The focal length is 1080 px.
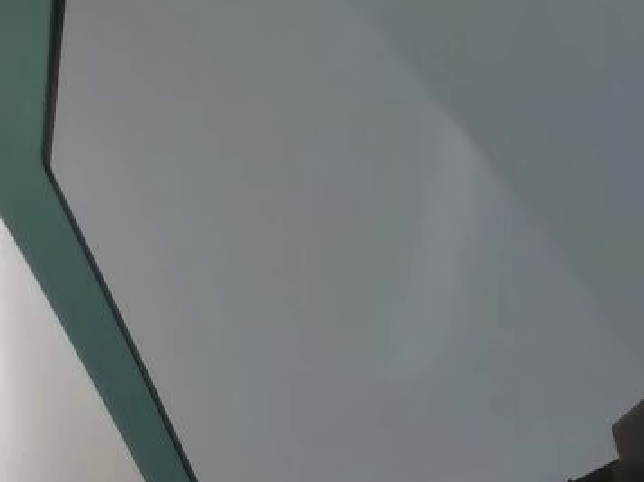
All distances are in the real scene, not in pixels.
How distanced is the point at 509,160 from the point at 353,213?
5.08 inches

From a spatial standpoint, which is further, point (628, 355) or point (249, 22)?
point (249, 22)

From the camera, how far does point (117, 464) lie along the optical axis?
1334 millimetres

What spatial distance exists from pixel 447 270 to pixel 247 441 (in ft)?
1.090

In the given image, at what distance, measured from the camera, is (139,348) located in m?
0.918

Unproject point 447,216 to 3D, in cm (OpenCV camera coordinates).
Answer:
(4.9, -1.0, 42.9)

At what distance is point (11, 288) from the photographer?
1.481 m

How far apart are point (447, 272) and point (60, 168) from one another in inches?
23.65

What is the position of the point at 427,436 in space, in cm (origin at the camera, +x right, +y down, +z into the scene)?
(4.8, 9.0, 49.4)

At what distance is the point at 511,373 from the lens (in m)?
0.418

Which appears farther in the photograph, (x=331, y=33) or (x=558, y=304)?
(x=331, y=33)

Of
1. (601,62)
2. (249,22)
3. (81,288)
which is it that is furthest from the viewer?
(81,288)

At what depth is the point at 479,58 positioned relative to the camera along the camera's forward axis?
0.383m

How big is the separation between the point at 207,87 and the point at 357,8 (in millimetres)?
185

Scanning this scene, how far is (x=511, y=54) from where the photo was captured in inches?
14.43

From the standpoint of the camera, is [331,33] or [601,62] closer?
[601,62]

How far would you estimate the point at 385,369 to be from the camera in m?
0.514

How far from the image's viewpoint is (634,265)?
339 millimetres

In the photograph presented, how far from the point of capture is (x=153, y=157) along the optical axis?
0.736m

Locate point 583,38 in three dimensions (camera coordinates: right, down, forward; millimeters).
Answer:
(80, -62, 334)

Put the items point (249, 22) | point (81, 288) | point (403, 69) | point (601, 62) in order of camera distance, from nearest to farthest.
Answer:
point (601, 62)
point (403, 69)
point (249, 22)
point (81, 288)

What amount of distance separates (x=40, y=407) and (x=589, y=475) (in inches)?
42.46

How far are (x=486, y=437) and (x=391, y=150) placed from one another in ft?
0.415
